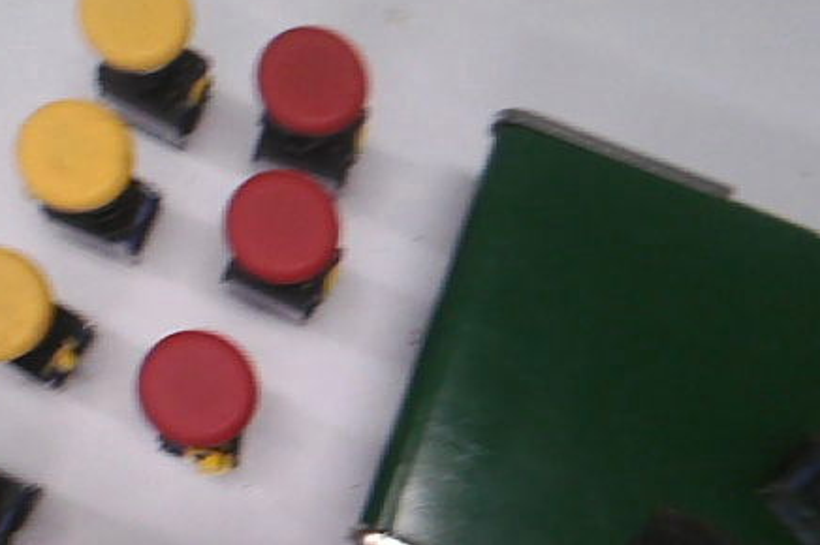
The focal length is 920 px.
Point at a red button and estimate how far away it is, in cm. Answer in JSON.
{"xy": [311, 72], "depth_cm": 30.6}
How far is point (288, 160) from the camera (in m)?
0.346
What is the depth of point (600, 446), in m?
0.294
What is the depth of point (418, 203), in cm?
37.8
